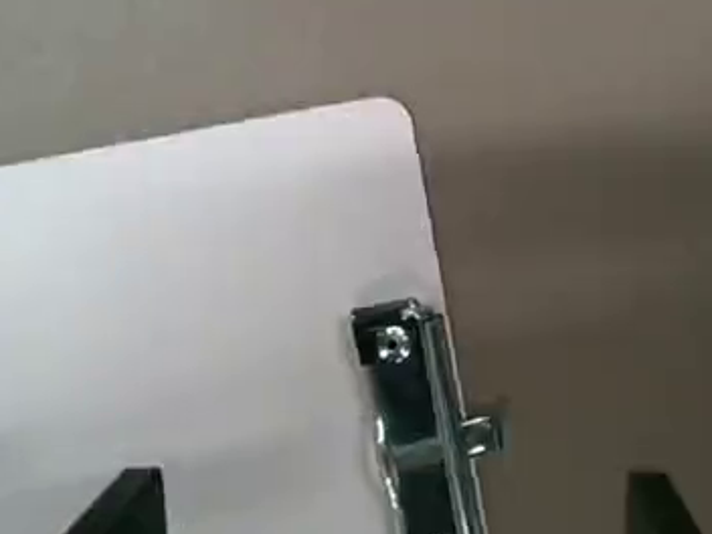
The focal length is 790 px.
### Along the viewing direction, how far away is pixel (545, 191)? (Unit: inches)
About 9.5 inches.

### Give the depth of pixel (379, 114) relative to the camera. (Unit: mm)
About 235 millimetres.

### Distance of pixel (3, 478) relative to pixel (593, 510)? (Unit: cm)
About 19.0 centimetres.

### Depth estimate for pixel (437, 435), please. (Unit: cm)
About 24.9 centimetres.

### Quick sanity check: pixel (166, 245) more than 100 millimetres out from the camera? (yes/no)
Yes.

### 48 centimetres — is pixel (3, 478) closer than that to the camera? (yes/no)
Yes.

